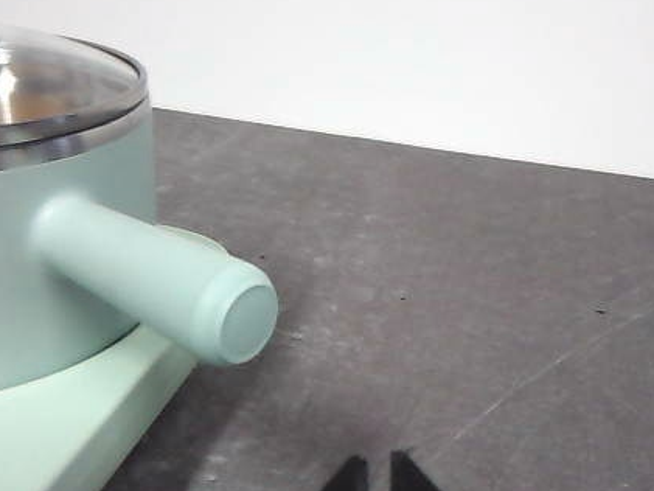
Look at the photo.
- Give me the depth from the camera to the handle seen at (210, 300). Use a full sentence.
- The handle seen at (210, 300) appears at a camera distance of 19.3 centimetres.
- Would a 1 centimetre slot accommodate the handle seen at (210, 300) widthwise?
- Nope
